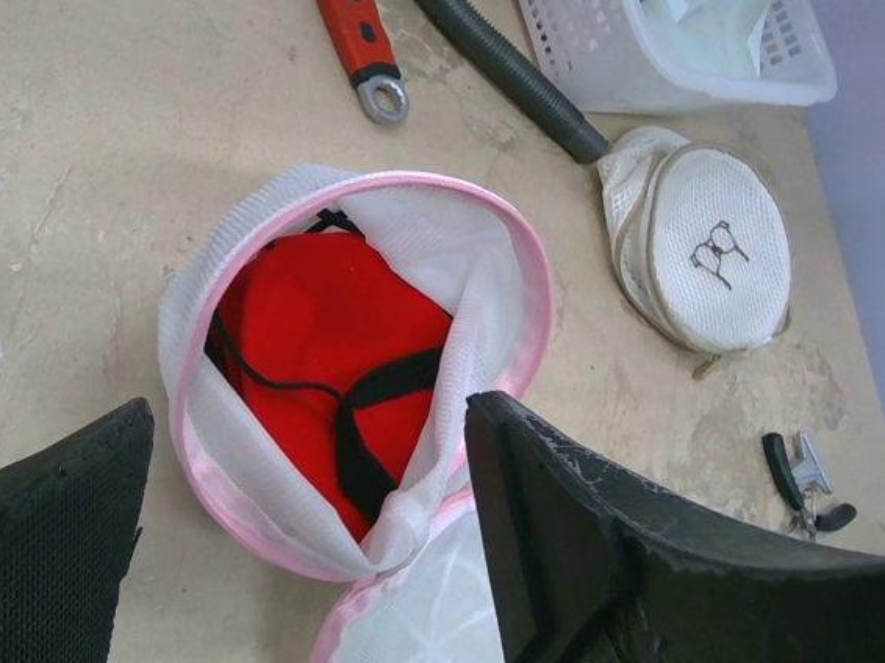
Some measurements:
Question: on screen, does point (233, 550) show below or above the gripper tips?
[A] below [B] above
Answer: A

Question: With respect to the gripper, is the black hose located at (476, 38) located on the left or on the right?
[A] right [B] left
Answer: A

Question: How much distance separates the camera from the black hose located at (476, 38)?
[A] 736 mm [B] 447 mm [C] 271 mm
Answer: B

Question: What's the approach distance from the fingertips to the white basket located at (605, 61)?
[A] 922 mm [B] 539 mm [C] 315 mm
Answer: C

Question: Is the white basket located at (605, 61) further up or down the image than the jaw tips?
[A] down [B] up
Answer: B

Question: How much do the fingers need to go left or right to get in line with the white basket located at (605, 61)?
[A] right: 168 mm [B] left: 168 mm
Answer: A

